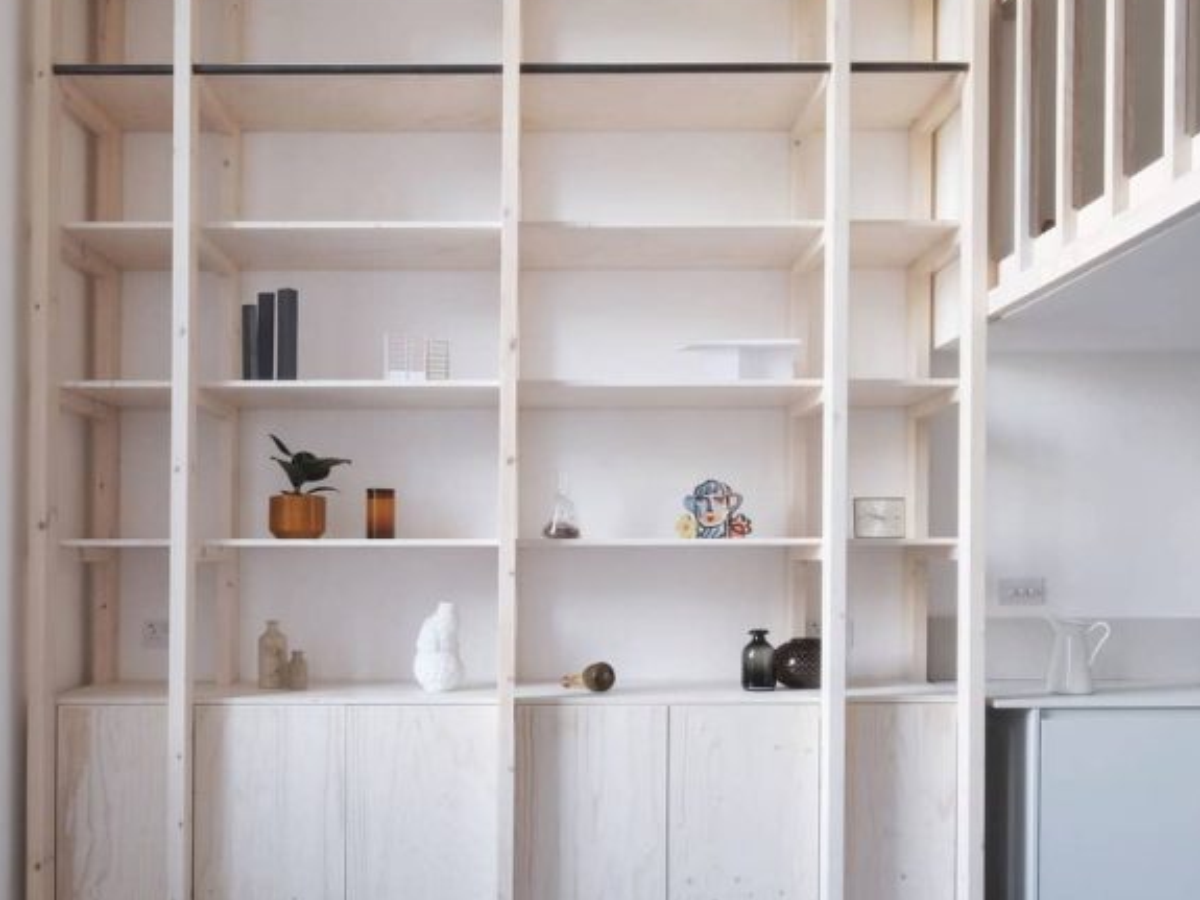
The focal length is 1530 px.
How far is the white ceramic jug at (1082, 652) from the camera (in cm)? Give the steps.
Edge pixels: (1078, 618), (1078, 695)
Actual span ≈ 20.8 cm
Span in the image = 695 - 618 = 77 px
Depth = focal length * actual span / span in the image = 1530 * 20.8 / 77 = 413.3 cm
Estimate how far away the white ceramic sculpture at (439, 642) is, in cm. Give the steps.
Edge pixels: (440, 601), (448, 693)
Actual span ≈ 24.7 cm
Span in the image = sqrt((448 - 440)^2 + (693 - 601)^2) = 92 px
Depth = focal length * actual span / span in the image = 1530 * 24.7 / 92 = 410.8 cm
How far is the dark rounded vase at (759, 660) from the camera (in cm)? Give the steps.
Edge pixels: (759, 628), (759, 692)
Actual span ≈ 17.6 cm
Span in the image = 692 - 628 = 64 px
Depth = focal length * actual span / span in the image = 1530 * 17.6 / 64 = 420.8 cm
